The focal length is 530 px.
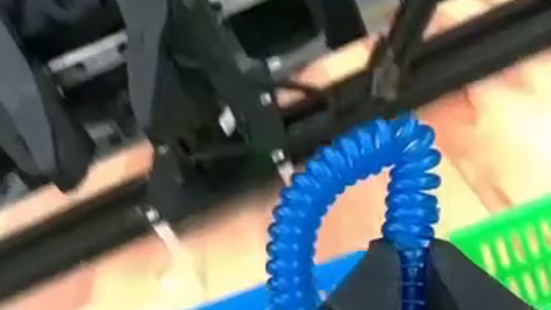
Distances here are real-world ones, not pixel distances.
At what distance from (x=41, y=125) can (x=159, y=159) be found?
0.28 m

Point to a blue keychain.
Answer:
(345,205)

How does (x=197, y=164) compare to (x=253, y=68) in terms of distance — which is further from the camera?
(x=197, y=164)

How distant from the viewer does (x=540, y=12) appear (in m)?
0.42

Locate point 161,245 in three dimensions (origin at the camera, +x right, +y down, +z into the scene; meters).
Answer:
(-0.087, 0.071, 0.431)

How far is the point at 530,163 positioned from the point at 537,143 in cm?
2.0

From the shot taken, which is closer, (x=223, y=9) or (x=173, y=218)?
(x=223, y=9)

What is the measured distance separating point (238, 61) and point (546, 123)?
0.22 metres

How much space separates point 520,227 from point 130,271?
0.991ft

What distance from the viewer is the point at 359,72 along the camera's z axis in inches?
17.22

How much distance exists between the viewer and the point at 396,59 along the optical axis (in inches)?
15.48

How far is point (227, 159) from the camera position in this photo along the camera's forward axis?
424 mm

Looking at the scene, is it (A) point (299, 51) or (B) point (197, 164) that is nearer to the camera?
(A) point (299, 51)

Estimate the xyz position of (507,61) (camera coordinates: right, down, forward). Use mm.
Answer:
(186, -76, 405)

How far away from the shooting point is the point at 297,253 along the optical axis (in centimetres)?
12.8

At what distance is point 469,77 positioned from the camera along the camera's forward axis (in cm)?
40.9

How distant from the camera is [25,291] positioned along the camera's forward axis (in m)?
0.46

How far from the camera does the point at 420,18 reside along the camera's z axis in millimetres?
379
